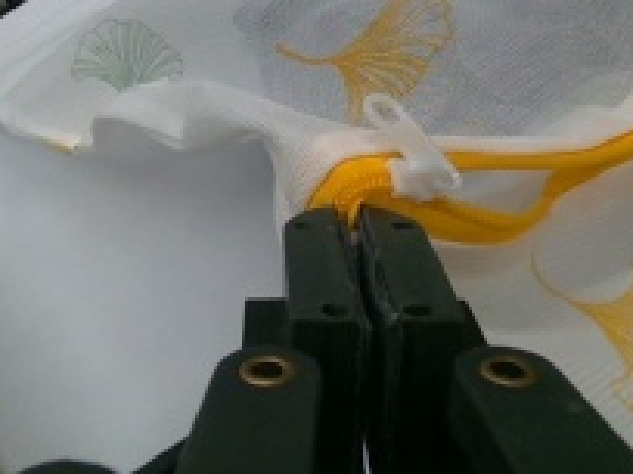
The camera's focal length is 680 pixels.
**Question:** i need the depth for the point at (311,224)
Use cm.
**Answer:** ~10.6 cm

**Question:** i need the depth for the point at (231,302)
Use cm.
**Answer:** ~22.3 cm

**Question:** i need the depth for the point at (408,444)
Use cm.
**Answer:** ~7.9 cm

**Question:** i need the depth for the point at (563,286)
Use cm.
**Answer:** ~19.4 cm

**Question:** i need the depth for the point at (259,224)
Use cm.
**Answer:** ~24.3 cm

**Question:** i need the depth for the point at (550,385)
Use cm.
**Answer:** ~7.0 cm

